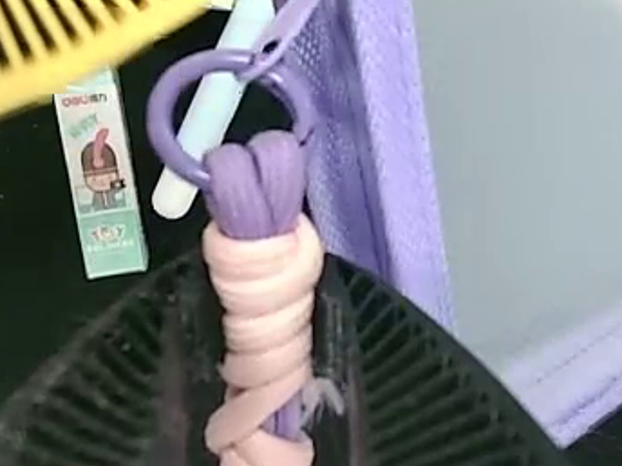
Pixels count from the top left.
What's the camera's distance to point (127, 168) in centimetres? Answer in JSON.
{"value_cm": 22.3}
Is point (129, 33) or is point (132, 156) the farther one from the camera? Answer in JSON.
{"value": "point (132, 156)"}
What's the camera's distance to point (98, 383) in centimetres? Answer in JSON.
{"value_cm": 10.1}
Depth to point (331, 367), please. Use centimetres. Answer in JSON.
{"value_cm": 11.8}
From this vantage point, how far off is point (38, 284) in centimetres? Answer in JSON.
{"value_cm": 23.8}
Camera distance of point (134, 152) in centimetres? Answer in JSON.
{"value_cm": 23.0}
